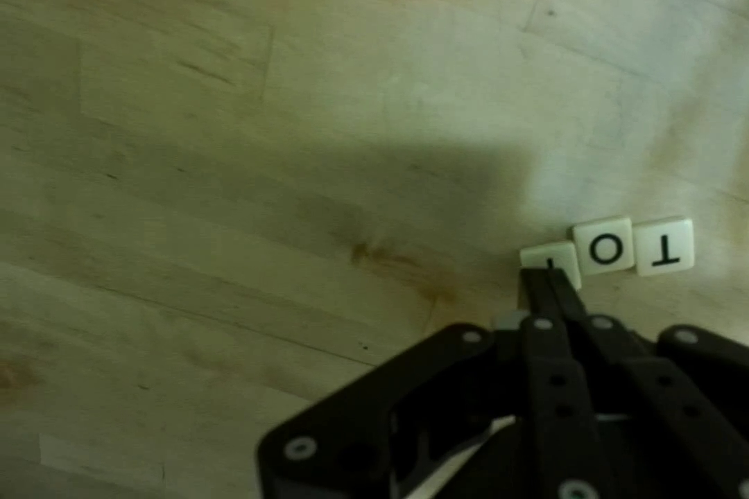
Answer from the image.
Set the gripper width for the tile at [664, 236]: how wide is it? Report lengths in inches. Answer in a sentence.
To grasp the tile at [664, 236], the gripper must open about 0.7 inches.

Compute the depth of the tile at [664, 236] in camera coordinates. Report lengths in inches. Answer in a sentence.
The tile at [664, 236] is at a depth of 6.7 inches.

